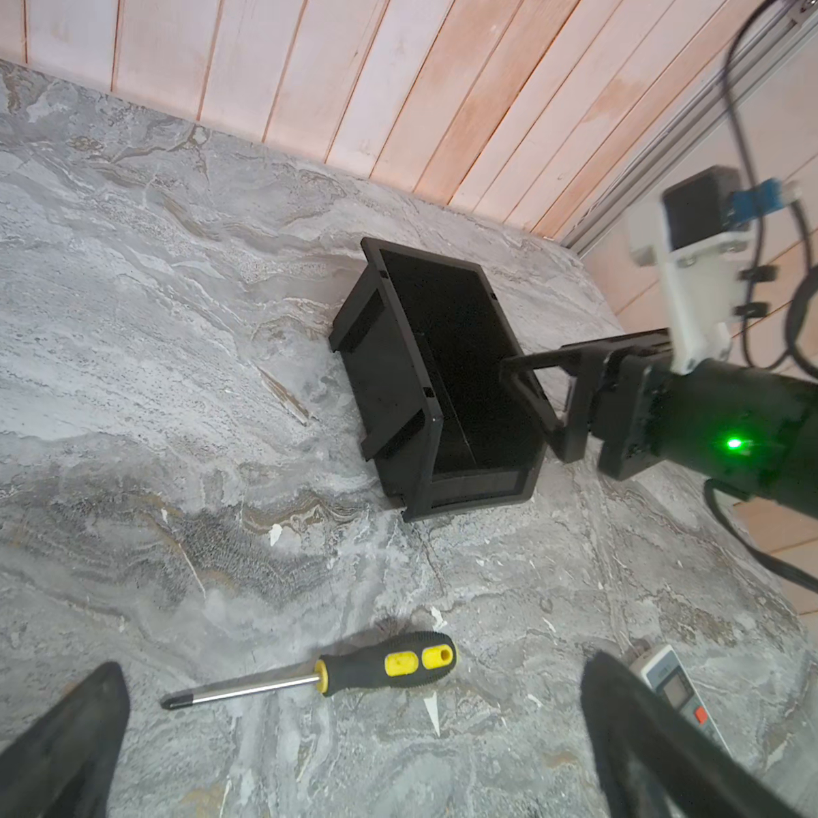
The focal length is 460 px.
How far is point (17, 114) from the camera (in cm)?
32.7
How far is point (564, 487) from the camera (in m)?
0.422
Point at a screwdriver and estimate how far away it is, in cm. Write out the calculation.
Pixel: (410, 660)
Edges: (164, 709), (455, 651)
Span in the image = √((455 - 164)² + (709 - 651)²) = 297 px
Physical span ≈ 15.1 cm
Depth = focal length · physical span / span in the image = 460 · 15.1 / 297 = 23.4 cm
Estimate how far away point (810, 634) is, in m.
0.525
